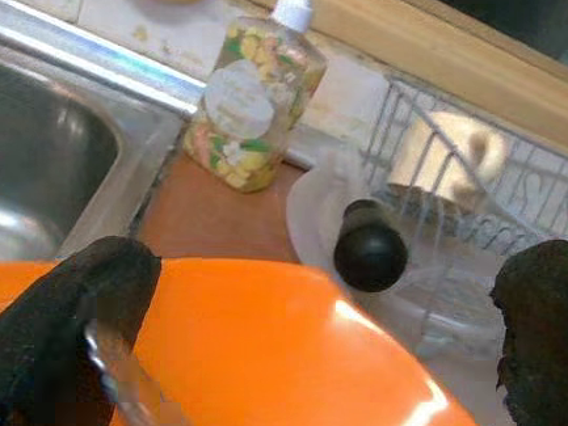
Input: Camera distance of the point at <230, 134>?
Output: 416 mm
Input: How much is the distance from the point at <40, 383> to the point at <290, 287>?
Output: 180 mm
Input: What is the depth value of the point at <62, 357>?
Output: 65 mm
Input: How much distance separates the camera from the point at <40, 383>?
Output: 61 mm
